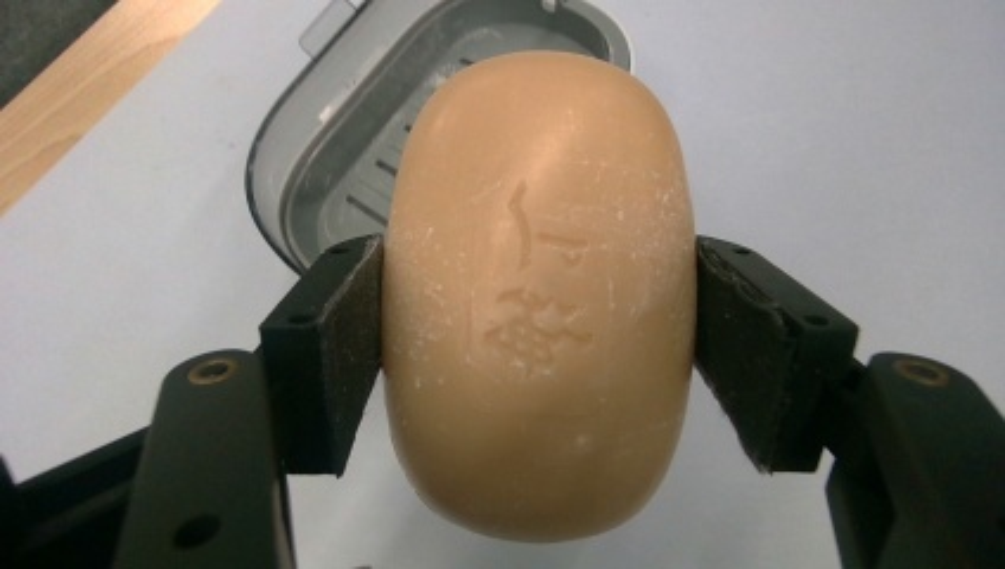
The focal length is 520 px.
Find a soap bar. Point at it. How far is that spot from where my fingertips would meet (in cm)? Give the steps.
Where the fingertips would meet: at (525, 262), depth ≈ 10.8 cm
Soap bar: at (539, 302), depth ≈ 8.3 cm
Forward = object depth - fingertip depth = 8.3 - 10.8 = -2.5 cm
Right of the fingertips ≈ 0.1 cm
Down from the fingertips ≈ 0.7 cm
Total distance = √(forward² + right² + down²) = √((-2.5)² + 0.1² + 0.7²) = 2.6 cm
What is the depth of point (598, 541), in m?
0.180
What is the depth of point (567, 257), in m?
0.085
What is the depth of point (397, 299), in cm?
9.3
